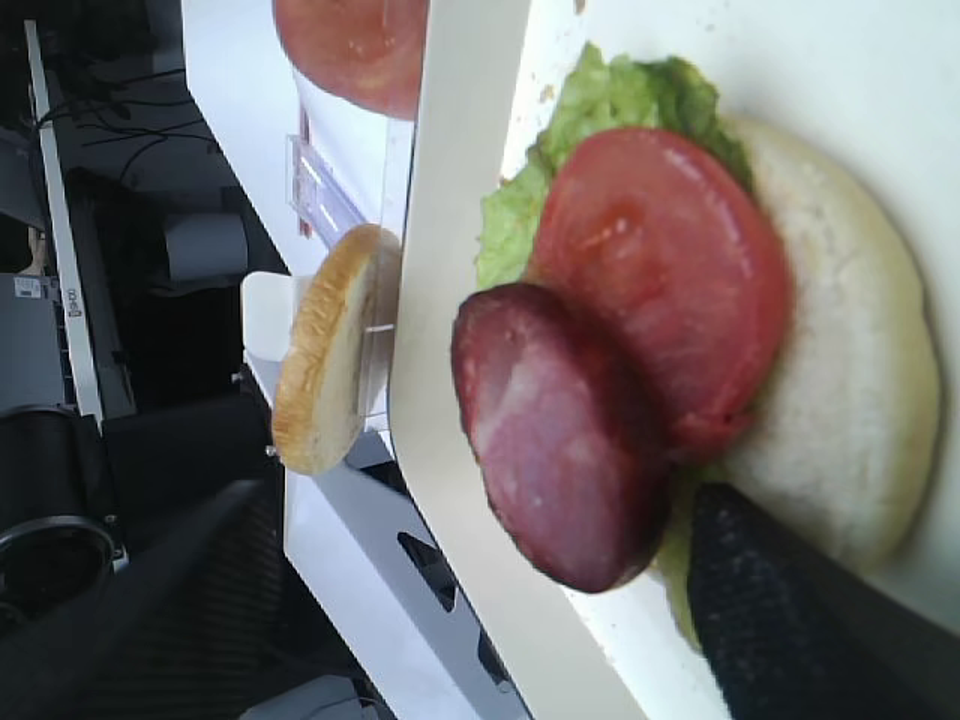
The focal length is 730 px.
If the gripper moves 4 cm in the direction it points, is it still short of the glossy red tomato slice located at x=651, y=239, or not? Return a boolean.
false

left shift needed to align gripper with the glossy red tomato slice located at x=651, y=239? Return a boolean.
false

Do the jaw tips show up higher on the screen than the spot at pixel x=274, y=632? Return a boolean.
true

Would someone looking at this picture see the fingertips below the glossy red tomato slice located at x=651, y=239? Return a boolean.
true

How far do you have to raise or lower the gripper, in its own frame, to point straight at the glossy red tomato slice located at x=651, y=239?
4.6 cm up

